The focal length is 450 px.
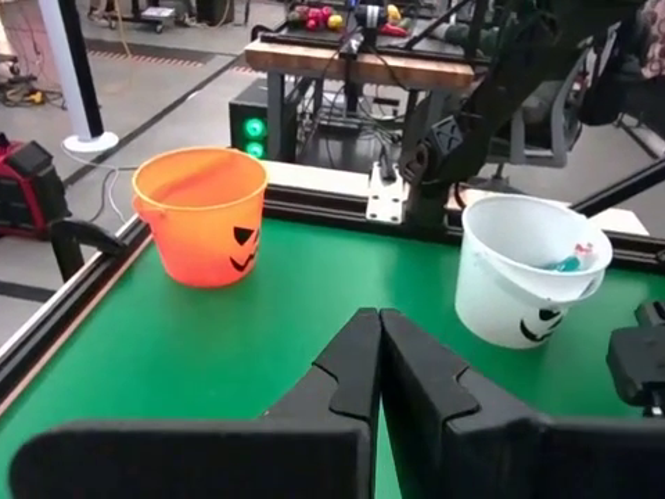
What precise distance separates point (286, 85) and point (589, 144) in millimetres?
2662

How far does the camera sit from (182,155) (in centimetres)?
53.6

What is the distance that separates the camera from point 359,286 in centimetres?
53.6

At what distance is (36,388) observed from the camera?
15.63 inches

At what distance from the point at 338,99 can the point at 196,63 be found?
6.679 feet

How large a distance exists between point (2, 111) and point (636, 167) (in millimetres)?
4370

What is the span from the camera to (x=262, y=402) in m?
0.400

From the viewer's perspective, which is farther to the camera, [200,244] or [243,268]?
[243,268]

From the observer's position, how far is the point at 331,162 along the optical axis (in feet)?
8.132

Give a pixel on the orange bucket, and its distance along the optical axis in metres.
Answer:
(204,215), 0.444 metres

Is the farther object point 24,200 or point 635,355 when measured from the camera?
point 24,200

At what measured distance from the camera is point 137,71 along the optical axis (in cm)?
392.6

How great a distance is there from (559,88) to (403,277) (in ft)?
5.367

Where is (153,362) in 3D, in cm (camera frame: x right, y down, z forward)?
(-17.0, 10.7, 42.8)

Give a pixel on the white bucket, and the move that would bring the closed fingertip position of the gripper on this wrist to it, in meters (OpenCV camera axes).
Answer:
(527,284), offset (0.165, 0.012, 0.296)

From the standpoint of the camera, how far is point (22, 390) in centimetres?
39.5

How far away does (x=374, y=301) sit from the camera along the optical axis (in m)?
0.517

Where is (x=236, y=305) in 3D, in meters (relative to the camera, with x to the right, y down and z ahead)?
(-0.106, 0.062, 0.497)

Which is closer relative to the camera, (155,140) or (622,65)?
(622,65)
